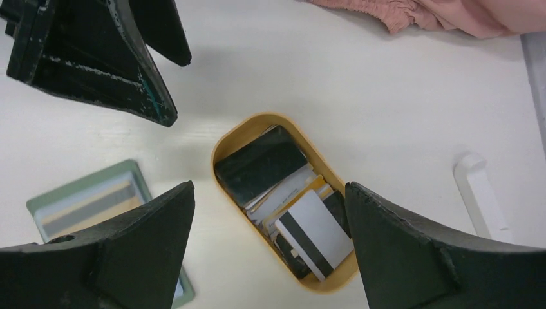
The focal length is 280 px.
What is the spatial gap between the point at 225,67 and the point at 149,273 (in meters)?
0.280

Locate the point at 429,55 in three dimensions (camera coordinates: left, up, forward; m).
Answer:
(-0.220, 0.140, 0.386)

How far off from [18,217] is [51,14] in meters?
0.241

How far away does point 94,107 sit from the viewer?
0.298 m

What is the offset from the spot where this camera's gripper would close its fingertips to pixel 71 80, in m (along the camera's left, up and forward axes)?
(0.112, 0.059, 0.007)

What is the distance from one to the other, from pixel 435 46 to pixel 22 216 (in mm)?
535

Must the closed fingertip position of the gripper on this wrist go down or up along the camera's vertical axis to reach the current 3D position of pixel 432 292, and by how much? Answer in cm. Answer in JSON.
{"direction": "down", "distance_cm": 1.7}

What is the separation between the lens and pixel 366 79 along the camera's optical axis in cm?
36.2

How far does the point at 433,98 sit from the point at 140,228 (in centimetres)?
40.1

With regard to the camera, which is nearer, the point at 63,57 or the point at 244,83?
the point at 63,57

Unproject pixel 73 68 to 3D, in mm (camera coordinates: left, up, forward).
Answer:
(110, 48, 153)

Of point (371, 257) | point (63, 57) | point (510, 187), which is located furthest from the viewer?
point (510, 187)

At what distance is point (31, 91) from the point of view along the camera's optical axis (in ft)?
0.953

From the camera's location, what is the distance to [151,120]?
0.188 meters

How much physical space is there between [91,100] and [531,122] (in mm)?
533

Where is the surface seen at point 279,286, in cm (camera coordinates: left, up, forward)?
(-0.9, -14.1, 29.9)

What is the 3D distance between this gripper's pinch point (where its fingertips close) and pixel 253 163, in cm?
14.7

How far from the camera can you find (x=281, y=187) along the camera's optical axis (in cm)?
30.0

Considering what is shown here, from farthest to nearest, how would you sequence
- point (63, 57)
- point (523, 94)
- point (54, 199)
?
point (523, 94) > point (54, 199) > point (63, 57)

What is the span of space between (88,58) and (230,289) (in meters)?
0.244

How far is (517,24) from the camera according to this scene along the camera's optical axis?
0.366 meters

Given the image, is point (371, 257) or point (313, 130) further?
point (313, 130)

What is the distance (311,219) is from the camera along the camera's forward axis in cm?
29.1

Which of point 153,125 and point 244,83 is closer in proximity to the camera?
point 153,125

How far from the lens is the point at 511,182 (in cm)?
37.2

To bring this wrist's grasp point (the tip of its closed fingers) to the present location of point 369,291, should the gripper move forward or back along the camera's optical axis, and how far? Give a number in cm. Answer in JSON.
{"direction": "back", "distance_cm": 3.8}

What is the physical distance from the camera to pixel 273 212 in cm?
29.4
